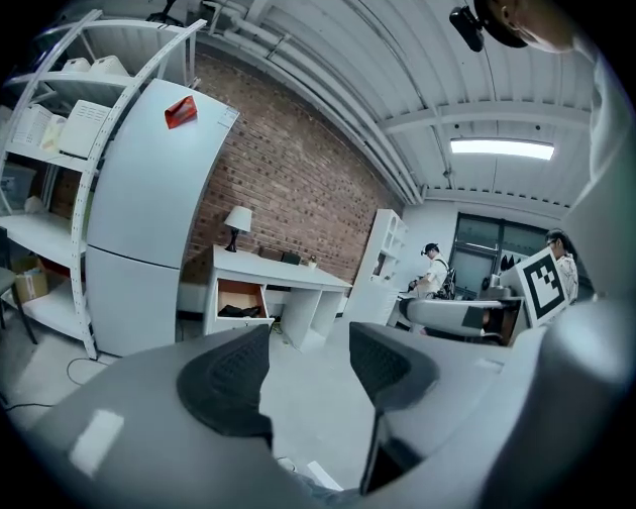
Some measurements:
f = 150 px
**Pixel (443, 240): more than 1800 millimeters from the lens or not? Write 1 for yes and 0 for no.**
1

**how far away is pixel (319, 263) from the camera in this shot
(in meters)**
1.954

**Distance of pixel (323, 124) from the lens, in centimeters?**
148.2

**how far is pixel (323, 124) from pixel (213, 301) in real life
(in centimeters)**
206.3

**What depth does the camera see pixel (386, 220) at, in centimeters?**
227.3

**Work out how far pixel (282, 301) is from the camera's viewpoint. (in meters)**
1.590

